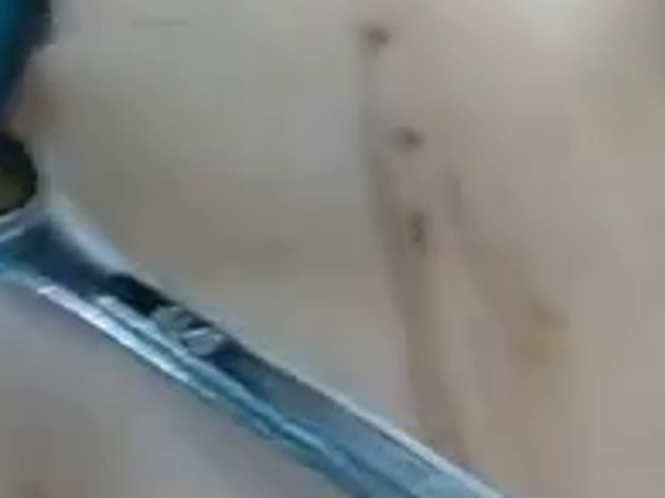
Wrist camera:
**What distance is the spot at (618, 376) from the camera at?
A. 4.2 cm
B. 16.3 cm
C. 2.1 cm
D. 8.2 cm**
B.

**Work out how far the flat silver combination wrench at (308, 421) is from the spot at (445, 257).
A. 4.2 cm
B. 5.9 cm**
A.

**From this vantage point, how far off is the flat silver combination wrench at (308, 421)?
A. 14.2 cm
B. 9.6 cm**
A.

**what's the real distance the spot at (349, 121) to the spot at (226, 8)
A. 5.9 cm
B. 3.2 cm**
B.

